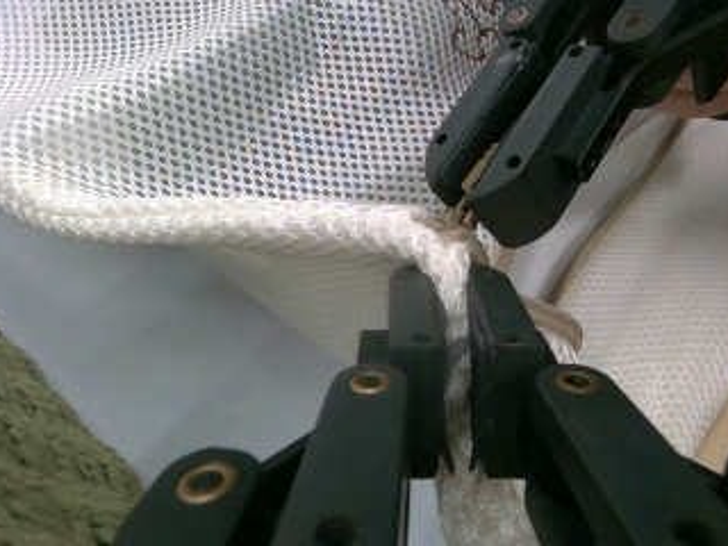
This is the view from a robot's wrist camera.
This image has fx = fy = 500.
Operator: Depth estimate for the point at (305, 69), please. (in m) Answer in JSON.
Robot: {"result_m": 0.20}
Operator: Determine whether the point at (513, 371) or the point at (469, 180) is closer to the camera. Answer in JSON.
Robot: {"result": "point at (513, 371)"}
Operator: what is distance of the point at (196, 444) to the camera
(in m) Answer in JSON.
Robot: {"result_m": 0.17}
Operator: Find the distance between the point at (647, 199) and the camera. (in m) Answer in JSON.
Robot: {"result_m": 0.24}
